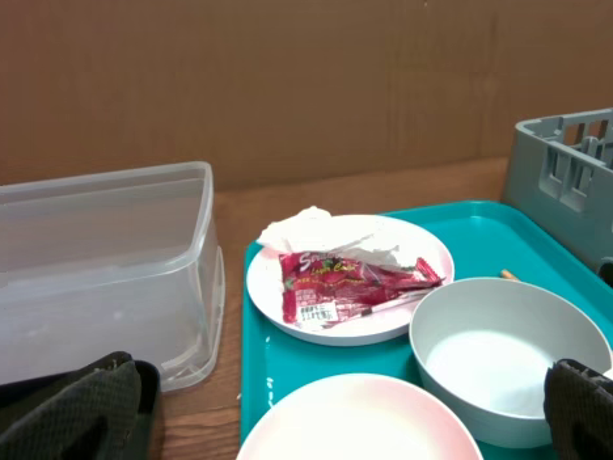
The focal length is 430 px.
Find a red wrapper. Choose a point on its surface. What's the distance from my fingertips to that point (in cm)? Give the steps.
Where the fingertips would meet: at (340, 376), depth ≈ 9.5 cm
Red wrapper: at (335, 285), depth ≈ 34.9 cm
Forward = object depth - fingertip depth = 34.9 - 9.5 = 25.4 cm
Right of the fingertips ≈ -0.6 cm
Down from the fingertips ≈ 1.5 cm
Distance = sqrt(forward^2 + right^2 + down^2) = sqrt(25.4^2 + (-0.6)^2 + 1.5^2) = 25.5 cm
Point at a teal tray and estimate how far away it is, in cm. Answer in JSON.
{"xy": [495, 241], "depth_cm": 44.7}
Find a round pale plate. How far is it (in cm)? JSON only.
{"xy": [356, 416], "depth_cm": 24.5}
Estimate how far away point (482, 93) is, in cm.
61.0
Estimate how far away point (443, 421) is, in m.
0.224
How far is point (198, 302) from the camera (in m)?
0.283
